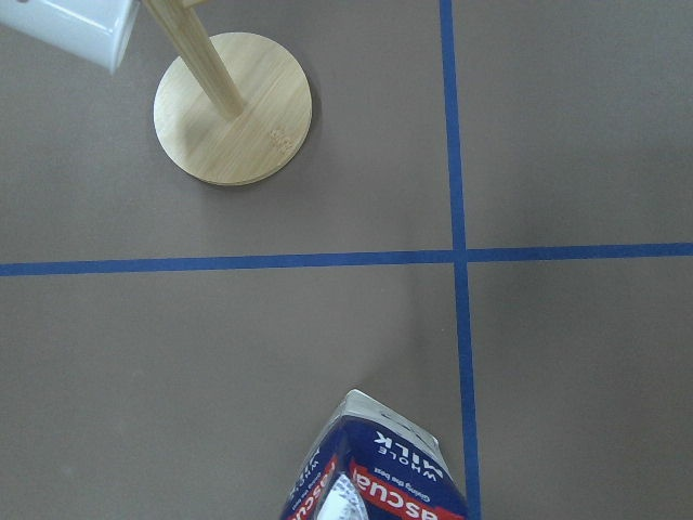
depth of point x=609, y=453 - 35.9 cm.
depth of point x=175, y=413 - 38.0 cm.
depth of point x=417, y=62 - 40.6 cm.
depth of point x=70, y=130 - 41.6 cm.
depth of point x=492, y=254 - 38.3 cm.
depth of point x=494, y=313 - 37.6 cm.
